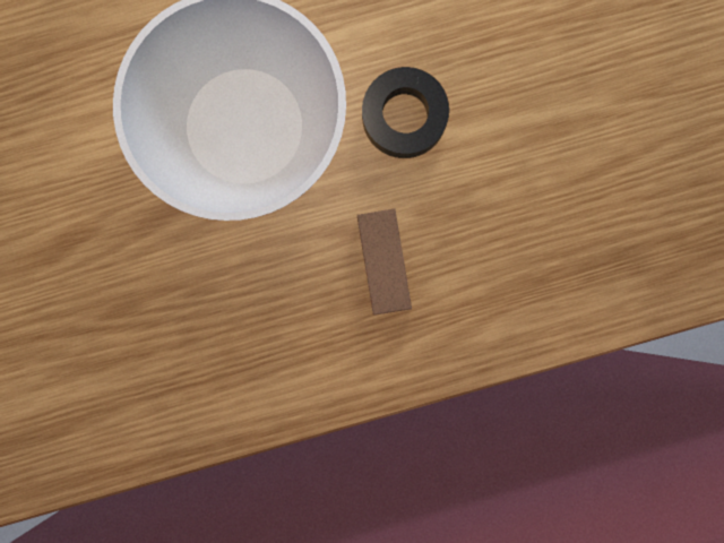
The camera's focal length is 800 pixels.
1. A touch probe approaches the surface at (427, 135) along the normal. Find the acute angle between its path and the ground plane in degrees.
90
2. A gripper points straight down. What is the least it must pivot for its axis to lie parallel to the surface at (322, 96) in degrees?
26
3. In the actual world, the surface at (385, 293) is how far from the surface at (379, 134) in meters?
0.110
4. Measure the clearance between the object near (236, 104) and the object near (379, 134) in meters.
0.024
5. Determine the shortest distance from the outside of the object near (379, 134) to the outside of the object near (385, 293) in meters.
0.038
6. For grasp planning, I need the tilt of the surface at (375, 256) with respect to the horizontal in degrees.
0
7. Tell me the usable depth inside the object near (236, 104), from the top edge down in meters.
0.061
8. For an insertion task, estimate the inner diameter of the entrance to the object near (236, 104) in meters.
0.139
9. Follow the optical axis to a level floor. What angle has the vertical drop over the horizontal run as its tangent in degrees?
87
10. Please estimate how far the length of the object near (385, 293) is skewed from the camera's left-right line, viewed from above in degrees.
81
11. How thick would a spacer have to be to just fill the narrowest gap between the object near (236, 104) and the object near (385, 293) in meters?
0.042
